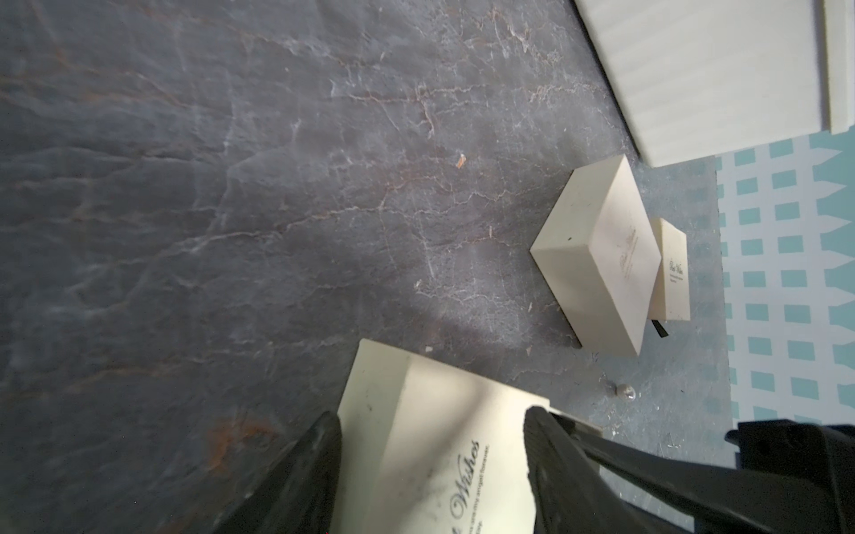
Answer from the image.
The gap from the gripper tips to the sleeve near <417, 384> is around 18 mm.
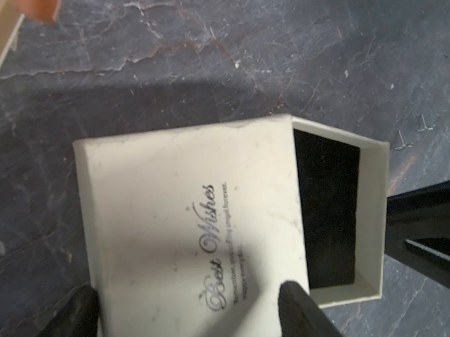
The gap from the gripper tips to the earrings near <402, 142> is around 206 mm.
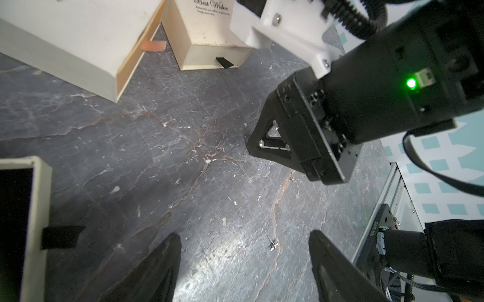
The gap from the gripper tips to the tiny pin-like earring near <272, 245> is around 102 mm.
